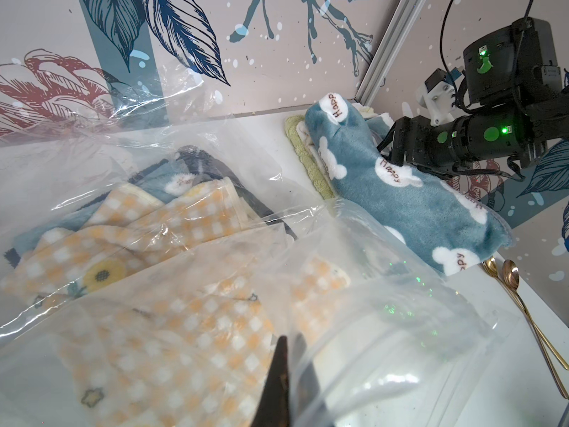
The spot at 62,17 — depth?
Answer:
about 33.0cm
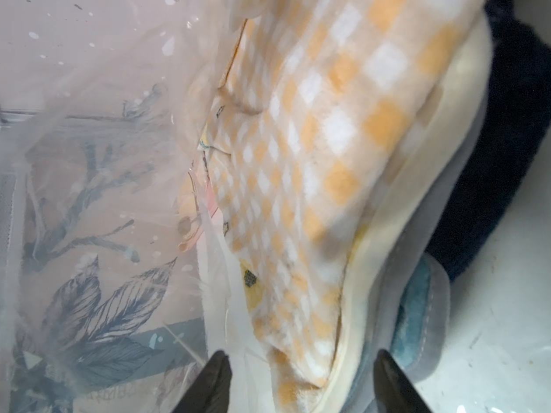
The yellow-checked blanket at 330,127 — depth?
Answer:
about 10.7cm
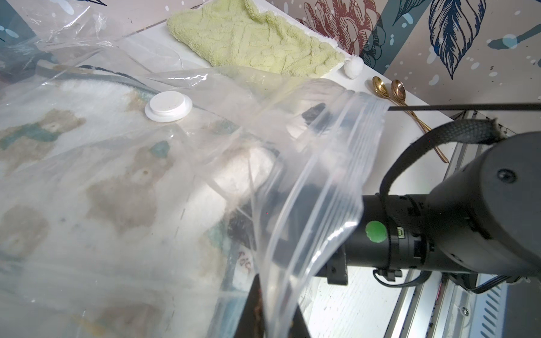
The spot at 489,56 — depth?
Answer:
about 43.8cm
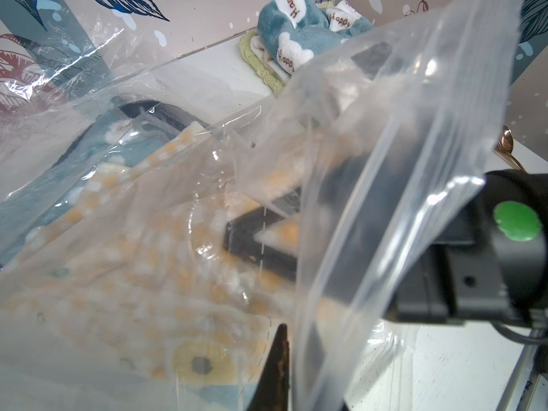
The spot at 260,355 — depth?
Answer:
about 21.4cm
